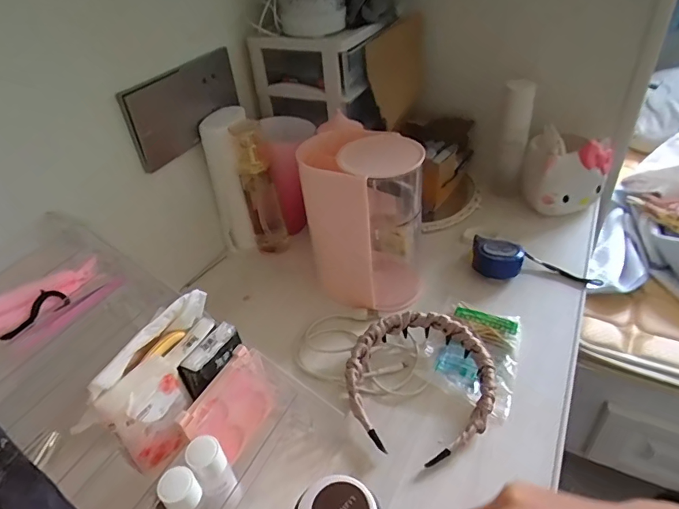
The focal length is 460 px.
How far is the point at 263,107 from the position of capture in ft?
2.113

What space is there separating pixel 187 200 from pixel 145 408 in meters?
0.353

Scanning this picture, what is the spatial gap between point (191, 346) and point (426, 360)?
0.781 ft

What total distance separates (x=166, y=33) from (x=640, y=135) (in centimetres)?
147.0

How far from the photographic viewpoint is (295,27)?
586 mm

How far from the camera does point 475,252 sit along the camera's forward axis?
1.807 ft

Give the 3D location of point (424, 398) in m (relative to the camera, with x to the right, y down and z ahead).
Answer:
(0.079, 0.134, 0.424)

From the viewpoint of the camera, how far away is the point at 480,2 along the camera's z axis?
20.72 inches

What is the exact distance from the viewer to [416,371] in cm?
45.1

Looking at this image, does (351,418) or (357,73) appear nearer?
(351,418)

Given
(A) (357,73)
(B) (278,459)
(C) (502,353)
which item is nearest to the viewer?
(B) (278,459)

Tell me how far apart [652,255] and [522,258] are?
70.9 centimetres

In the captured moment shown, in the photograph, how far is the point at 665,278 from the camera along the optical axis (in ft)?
3.349

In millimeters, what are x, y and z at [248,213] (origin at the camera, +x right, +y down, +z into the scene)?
(-122, -55, 611)

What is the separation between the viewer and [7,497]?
0.797 ft

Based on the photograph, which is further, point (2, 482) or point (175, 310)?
point (175, 310)

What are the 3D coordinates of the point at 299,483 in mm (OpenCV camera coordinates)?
(-34, 192, 382)

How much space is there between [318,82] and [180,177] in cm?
21.5

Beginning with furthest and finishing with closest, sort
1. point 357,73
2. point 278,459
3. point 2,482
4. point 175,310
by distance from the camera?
point 357,73
point 278,459
point 175,310
point 2,482

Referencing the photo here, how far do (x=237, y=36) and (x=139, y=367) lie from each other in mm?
464

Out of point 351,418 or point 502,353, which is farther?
point 502,353

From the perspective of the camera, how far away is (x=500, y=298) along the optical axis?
0.515 m

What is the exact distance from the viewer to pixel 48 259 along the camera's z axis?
1.446 ft
